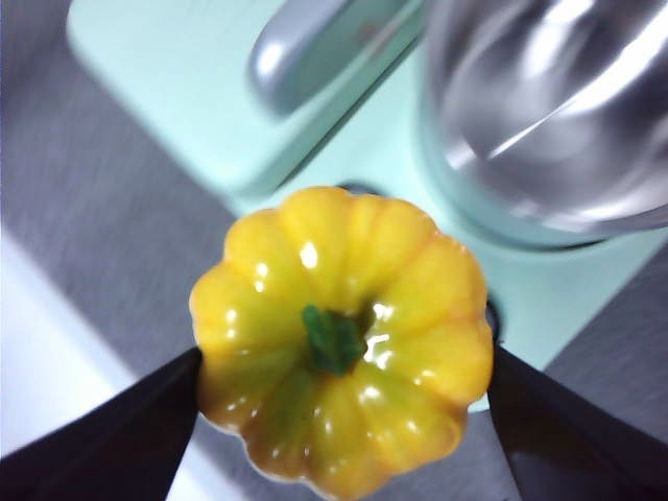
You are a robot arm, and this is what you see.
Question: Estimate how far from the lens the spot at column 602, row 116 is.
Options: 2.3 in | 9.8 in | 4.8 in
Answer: 9.8 in

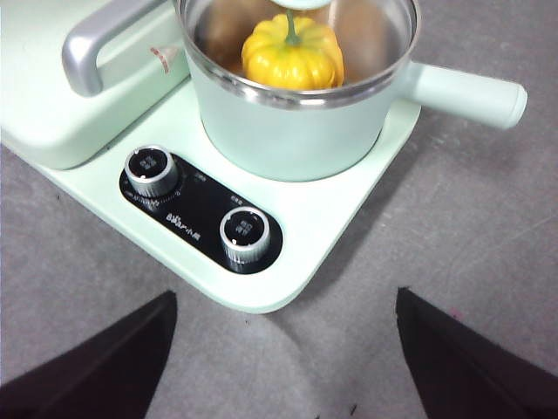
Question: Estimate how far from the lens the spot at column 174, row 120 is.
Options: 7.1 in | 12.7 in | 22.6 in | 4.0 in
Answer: 12.7 in

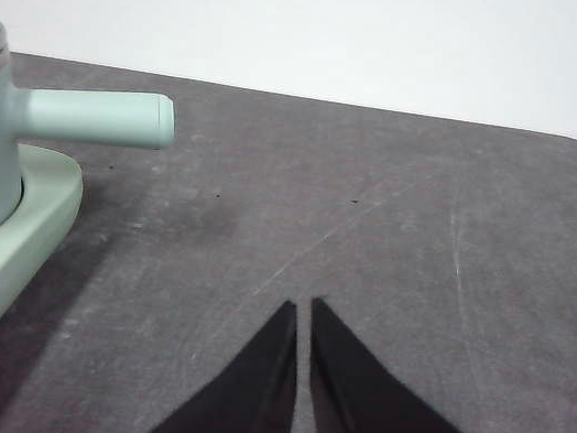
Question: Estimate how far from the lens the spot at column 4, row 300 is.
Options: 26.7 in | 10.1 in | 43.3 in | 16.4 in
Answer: 10.1 in

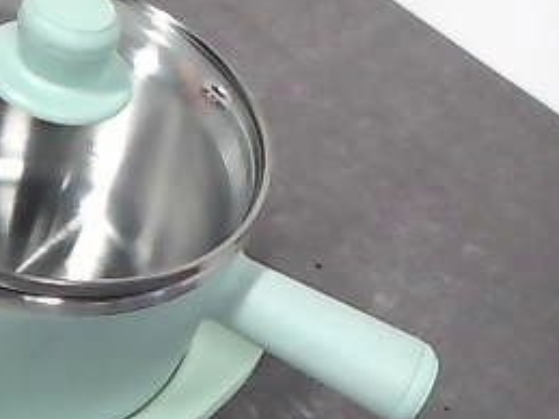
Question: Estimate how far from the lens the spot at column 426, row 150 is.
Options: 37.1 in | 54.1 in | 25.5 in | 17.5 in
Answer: 25.5 in

